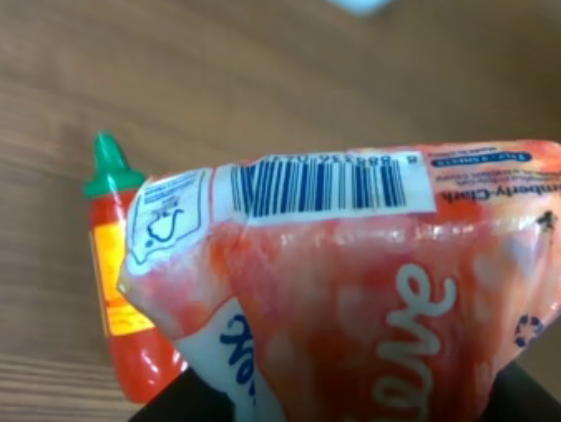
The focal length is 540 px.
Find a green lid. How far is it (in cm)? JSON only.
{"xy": [115, 180], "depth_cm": 36.1}
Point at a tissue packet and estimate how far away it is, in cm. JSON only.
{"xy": [351, 276], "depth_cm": 6.7}
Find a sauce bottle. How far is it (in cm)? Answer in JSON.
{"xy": [148, 363], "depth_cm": 34.5}
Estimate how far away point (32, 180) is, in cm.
36.3
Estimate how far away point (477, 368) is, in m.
0.072
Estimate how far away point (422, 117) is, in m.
0.588
